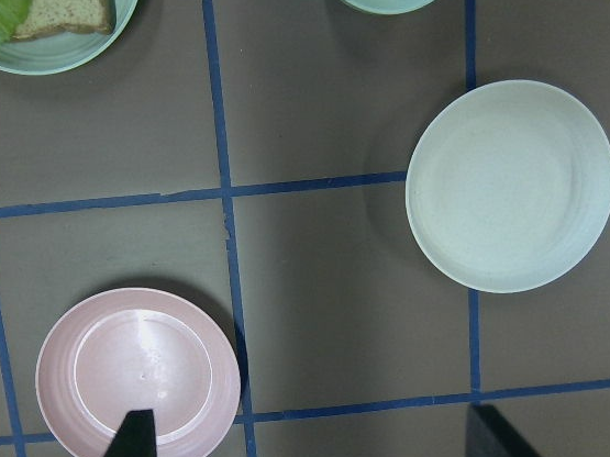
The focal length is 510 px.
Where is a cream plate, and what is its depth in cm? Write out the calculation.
Location: (510, 186)
Opposite edges: (433, 264), (588, 109)
Apparent size = √((588 - 433)² + (264 - 109)²) = 219 px
Actual size ≈ 20.2 cm
Depth = focal length × actual size / apparent size = 510 × 20.2 / 219 = 47.0 cm
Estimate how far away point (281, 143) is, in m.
0.494
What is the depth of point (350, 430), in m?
0.546
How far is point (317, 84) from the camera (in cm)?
48.5
